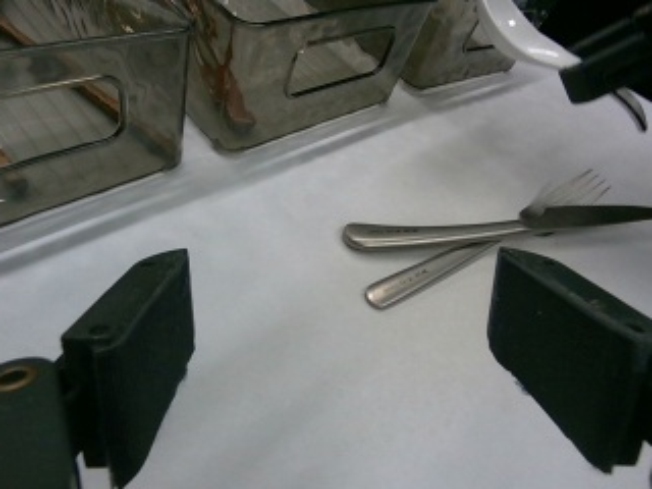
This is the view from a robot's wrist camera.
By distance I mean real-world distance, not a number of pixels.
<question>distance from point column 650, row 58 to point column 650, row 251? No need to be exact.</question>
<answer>around 136 millimetres</answer>
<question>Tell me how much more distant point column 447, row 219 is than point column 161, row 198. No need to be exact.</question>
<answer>around 53 millimetres</answer>
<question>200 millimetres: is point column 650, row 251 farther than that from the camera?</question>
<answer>yes</answer>
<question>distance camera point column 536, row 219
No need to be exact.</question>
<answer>around 268 millimetres</answer>
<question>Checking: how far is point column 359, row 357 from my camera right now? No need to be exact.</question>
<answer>around 192 millimetres</answer>
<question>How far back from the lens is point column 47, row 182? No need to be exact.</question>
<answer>around 178 millimetres</answer>
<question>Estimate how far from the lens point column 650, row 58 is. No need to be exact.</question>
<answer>around 234 millimetres</answer>
